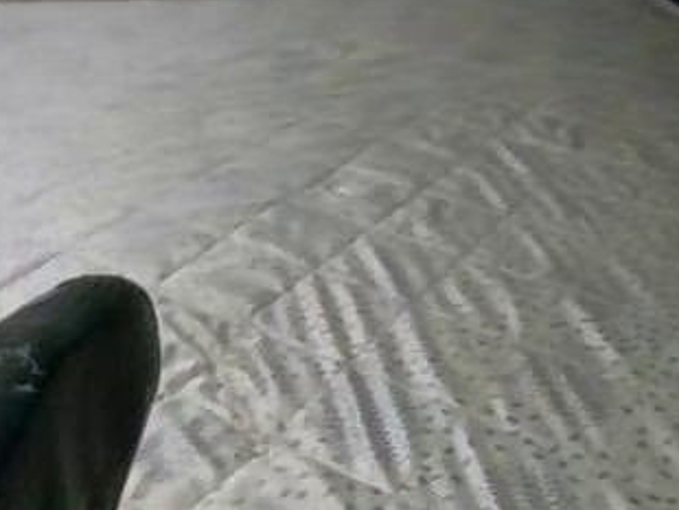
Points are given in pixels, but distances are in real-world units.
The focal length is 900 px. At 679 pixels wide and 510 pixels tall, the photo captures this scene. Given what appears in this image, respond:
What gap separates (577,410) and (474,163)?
0.38m

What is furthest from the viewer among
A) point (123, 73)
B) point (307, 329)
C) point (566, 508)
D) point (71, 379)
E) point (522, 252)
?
point (123, 73)

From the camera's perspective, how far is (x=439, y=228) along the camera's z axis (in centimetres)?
81.9

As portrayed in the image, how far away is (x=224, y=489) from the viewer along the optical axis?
1.793 ft

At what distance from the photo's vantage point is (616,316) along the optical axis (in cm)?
71.2

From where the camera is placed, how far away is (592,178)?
91.2 centimetres

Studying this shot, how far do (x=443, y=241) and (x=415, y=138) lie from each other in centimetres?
21.2

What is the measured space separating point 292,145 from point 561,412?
451 millimetres

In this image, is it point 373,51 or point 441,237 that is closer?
point 441,237

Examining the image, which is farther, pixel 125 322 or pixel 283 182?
pixel 283 182

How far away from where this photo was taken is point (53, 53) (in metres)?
1.14

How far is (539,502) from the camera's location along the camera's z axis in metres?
0.54

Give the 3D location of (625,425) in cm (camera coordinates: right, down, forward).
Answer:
(19.7, 11.8, 60.3)

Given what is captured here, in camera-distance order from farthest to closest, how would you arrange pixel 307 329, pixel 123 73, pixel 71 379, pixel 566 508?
pixel 123 73 → pixel 307 329 → pixel 566 508 → pixel 71 379

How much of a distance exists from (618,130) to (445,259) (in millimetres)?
370

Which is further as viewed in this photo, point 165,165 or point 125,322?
point 165,165

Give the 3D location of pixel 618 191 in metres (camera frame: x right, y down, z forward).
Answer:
(0.283, -0.064, 0.891)

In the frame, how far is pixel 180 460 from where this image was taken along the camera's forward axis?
56.5 centimetres

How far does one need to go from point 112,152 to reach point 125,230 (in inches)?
6.12

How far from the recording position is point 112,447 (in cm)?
9.3

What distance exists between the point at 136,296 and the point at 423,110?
0.96m

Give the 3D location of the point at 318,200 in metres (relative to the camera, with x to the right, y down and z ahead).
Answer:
(-0.019, -0.051, 0.853)

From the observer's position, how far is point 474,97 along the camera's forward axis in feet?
3.53
